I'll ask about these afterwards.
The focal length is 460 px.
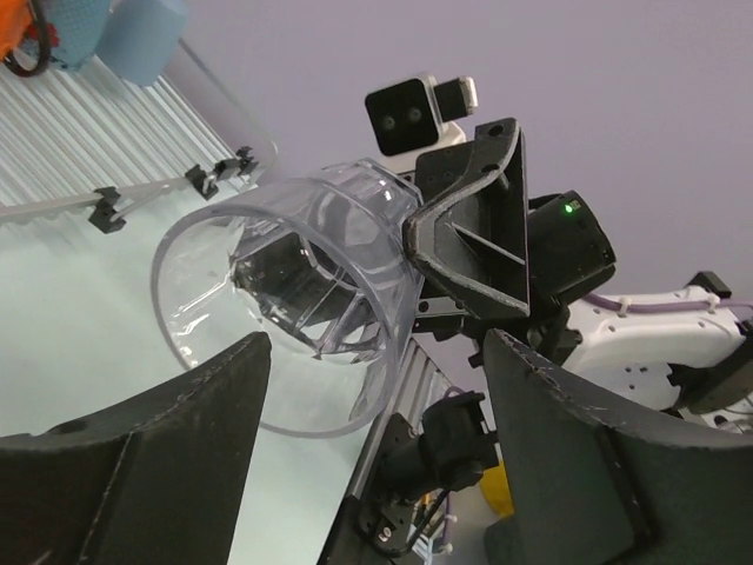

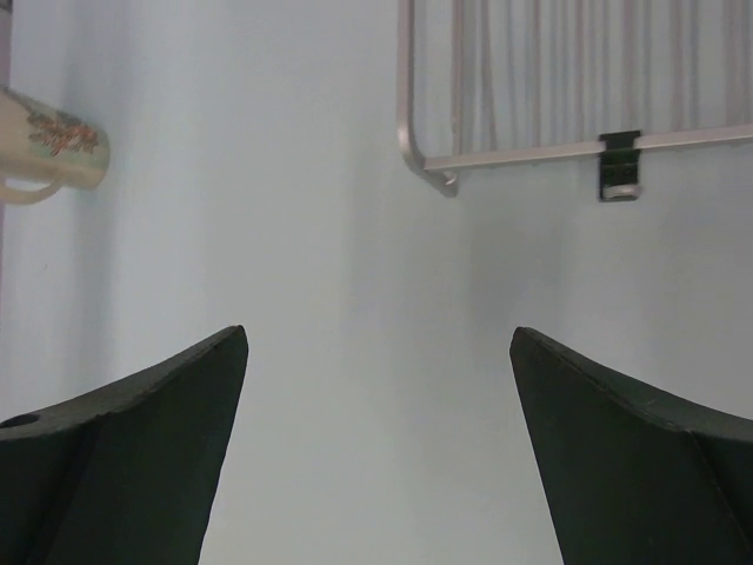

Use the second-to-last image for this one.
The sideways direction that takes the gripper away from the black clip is right.
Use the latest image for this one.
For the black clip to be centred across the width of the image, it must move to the left.
